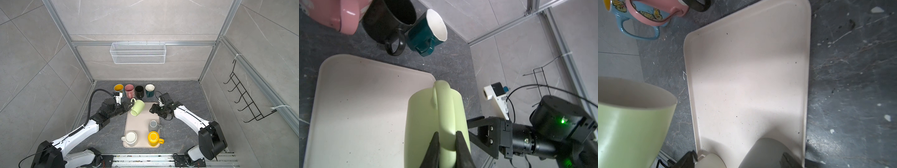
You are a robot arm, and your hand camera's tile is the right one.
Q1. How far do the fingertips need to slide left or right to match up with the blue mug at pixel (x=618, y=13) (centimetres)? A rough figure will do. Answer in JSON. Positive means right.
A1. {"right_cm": -26}

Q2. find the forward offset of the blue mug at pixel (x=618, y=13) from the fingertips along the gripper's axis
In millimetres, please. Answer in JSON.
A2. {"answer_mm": 237}

